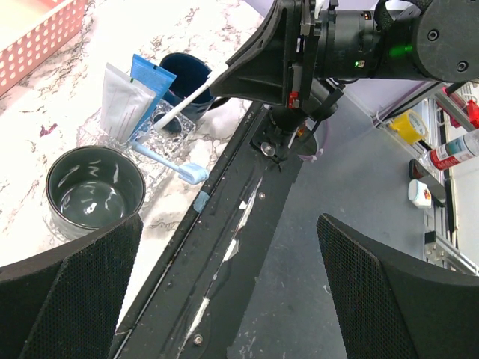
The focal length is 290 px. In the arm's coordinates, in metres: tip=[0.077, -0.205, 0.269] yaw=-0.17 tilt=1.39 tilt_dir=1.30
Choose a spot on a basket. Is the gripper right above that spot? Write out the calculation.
Basket: pixel (35, 26)
Spot straight below the gripper: (131, 288)
Offset right in the image: about -0.168 m
Offset up in the image: about 0.264 m
Image right, in the arm's axes = (cos(yaw), sin(yaw)) = (cos(-0.17), sin(-0.17)) = (0.986, -0.169)
Image up, in the arm's axes = (-sin(yaw), cos(yaw)) = (0.169, 0.986)
Move = offset right * image right + offset up * image up = -0.168 * (0.986, -0.169) + 0.264 * (0.169, 0.986) = (-0.121, 0.289) m
Target = tip + move = (0.077, -0.205) + (-0.121, 0.289) = (-0.044, 0.084) m
Length of the move = sqrt((-0.121)^2 + 0.289^2) = 0.313 m
Lined up (within 0.02 m)? 0.313 >= 0.02, so no
